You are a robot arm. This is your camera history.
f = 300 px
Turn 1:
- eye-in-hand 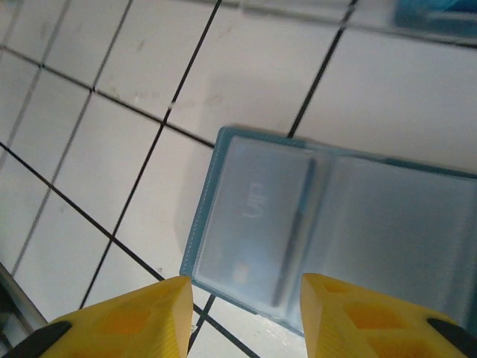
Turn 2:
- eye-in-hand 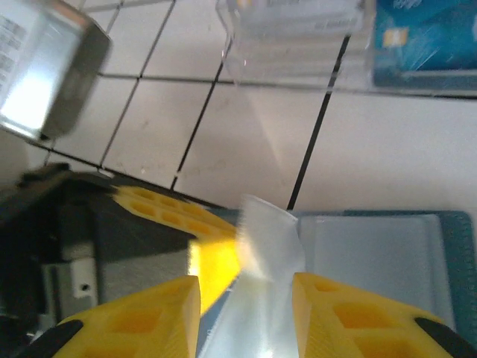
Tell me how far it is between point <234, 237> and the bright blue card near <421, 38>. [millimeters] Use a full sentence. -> Measured point to point, point <234, 237> and the bright blue card near <421, 38> are 139 millimetres apart.
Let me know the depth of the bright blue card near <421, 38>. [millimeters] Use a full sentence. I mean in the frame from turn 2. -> The camera is separated from the bright blue card near <421, 38> by 150 millimetres.
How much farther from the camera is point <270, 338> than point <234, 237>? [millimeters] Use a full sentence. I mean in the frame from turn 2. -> Point <270, 338> sits deeper in the scene than point <234, 237>, by 28 millimetres.
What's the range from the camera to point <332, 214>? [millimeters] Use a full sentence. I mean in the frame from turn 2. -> The camera's distance to point <332, 214> comes out to 170 millimetres.
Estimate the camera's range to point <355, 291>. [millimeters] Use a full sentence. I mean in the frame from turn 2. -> The range from the camera to point <355, 291> is 75 millimetres.
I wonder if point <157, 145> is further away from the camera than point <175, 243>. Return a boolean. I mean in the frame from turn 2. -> true
